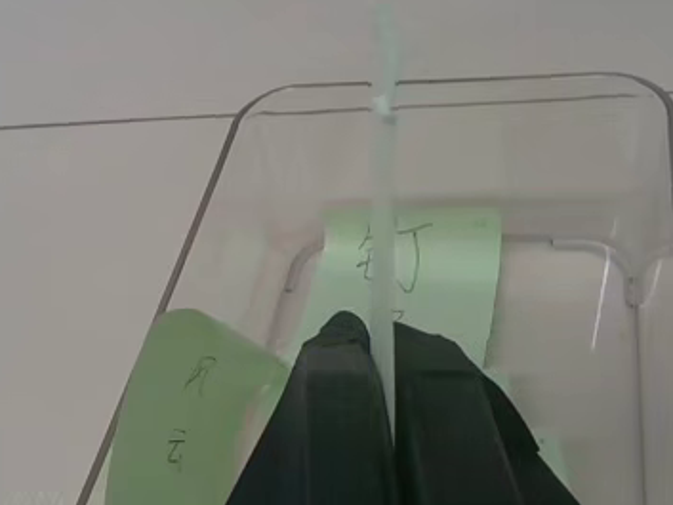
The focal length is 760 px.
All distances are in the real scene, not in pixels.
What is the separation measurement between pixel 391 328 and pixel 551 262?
0.14 meters

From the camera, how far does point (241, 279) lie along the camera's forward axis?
0.754ft

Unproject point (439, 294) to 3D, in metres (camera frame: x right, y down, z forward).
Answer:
(0.029, 0.012, 0.210)

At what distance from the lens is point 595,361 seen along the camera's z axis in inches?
7.45

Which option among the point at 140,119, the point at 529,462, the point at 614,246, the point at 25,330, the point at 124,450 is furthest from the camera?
the point at 140,119

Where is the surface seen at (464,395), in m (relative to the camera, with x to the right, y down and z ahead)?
(0.012, 0.014, 0.071)

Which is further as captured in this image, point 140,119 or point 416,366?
point 140,119

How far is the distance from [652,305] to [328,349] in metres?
0.14

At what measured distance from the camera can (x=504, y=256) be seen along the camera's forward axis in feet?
0.71

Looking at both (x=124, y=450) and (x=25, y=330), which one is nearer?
(x=124, y=450)

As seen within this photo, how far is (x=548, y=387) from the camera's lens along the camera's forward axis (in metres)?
0.19

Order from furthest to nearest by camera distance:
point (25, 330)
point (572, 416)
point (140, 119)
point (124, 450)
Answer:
point (140, 119) → point (25, 330) → point (572, 416) → point (124, 450)

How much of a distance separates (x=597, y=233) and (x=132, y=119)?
0.18 m

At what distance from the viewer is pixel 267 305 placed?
0.728 ft

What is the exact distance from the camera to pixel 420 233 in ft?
0.75

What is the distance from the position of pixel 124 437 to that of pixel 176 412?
0.01m

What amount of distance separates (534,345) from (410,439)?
0.14 m

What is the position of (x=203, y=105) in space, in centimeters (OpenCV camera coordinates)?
(-5.2, -5.7, 29.2)

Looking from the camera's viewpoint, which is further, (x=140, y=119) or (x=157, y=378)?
(x=140, y=119)

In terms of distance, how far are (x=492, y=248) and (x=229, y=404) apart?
95 millimetres

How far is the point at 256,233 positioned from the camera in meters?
0.24

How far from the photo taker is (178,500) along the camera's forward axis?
0.464ft

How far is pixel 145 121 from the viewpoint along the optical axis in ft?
0.96
